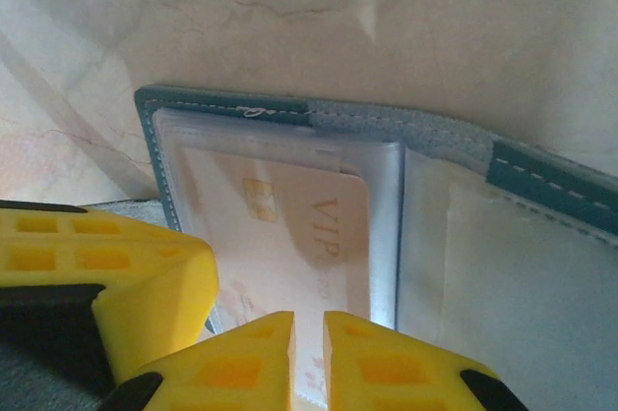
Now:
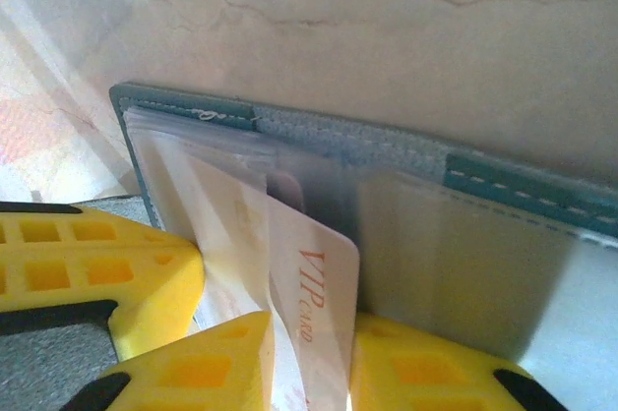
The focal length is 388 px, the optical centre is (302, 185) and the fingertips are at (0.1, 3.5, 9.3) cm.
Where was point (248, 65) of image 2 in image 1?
[257, 58]
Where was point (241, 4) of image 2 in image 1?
[251, 2]
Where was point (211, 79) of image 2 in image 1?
[220, 75]
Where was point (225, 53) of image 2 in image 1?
[234, 49]
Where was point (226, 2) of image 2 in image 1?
[236, 2]
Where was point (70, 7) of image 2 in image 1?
[73, 27]
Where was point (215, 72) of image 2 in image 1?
[224, 68]
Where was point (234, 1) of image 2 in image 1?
[244, 0]
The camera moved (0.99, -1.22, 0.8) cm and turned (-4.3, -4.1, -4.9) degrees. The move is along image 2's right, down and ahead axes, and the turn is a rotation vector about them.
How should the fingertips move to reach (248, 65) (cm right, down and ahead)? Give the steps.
Same point in image 1: (257, 58)
Lens distortion: small
Without the rotation = (257, 58) rotated by (4.3, 4.1, 4.9) degrees = (297, 23)
Disparity in x = 297 - 248 = 49 px
Pixels from centre = 297 - 302 = -5 px
Depth = (focal length * move right - pixels from centre * move ahead) / disparity = (388 * 0.99 - (-5) * 0.8) / 49 = (384.12 - (-4)) / 49 = 388.12 / 49 = 7.9 cm
Right of the camera = (x - centre x) * depth / focal length = (248 - 302) * 7.9 / 388 = -1.1 cm
Down from the camera = (y - centre y) * depth / focal length = (65 - 185) * 7.9 / 388 = -2.4 cm
From the fingertips = (right, down, depth) - fingertips = (-1.1, -2.4, 7.9) - (0.1, 3.5, 9.3) = (-1.2, -5.9, -1.4) cm
Between the fingers? no
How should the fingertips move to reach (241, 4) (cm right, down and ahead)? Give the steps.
Same point in image 1: (251, 2)
Lens distortion: small
Without the rotation = (251, 2) rotated by (4.3, 4.1, 4.9) degrees = (295, -36)
Disparity in x = 295 - 241 = 54 px
Pixels from centre = 295 - 302 = -7 px
Depth = (focal length * move right - pixels from centre * move ahead) / disparity = (388 * 0.99 - (-7) * 0.8) / 54 = (384.12 - (-5.6)) / 54 = 389.72 / 54 = 7.2 cm
Right of the camera = (x - centre x) * depth / focal length = (241 - 302) * 7.2 / 388 = -1.1 cm
Down from the camera = (y - centre y) * depth / focal length = (4 - 185) * 7.2 / 388 = -3.4 cm
From the fingertips = (right, down, depth) - fingertips = (-1.1, -3.4, 7.2) - (0.1, 3.5, 9.3) = (-1.2, -6.9, -2.1) cm
Between the fingers? no
